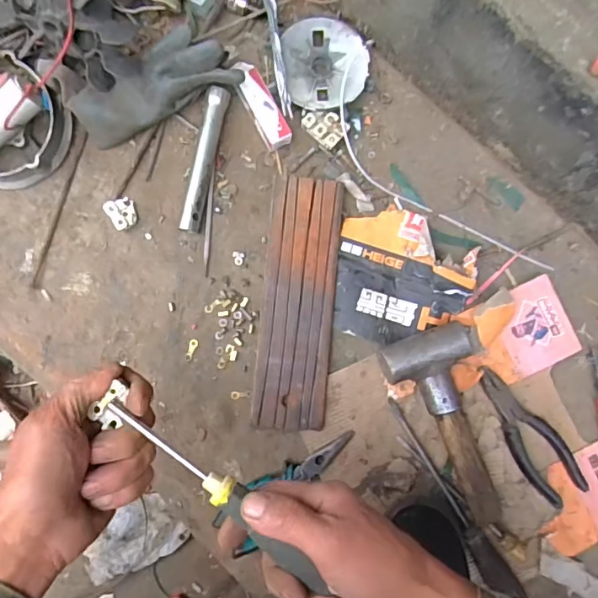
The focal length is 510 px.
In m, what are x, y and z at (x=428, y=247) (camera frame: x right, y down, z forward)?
(0.135, -0.054, 0.536)

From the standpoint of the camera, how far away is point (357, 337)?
0.557m

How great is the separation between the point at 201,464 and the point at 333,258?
256 mm

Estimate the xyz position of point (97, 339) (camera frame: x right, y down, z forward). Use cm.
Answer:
(-21.5, 4.3, 54.5)

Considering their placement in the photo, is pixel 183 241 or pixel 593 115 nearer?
pixel 593 115

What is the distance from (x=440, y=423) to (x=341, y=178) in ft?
0.915

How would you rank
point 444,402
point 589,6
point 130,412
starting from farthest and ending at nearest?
point 444,402 > point 589,6 > point 130,412

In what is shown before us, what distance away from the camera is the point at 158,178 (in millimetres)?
554

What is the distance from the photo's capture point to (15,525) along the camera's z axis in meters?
0.293

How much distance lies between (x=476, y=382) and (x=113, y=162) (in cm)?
45.1

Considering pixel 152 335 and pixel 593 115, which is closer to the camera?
pixel 593 115

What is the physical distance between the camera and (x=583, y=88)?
43.3cm

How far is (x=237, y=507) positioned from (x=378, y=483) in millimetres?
241

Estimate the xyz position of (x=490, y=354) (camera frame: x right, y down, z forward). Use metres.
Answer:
(0.207, 0.060, 0.553)

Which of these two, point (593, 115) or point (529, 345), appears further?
point (529, 345)

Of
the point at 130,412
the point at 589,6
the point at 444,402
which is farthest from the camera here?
the point at 444,402

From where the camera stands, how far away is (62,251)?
539 millimetres

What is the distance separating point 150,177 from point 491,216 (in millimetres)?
381

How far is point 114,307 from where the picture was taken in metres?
0.540

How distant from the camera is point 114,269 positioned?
1.774 ft

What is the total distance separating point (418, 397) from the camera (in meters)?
0.541

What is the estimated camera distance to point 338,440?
1.764ft

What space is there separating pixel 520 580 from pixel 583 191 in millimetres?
412
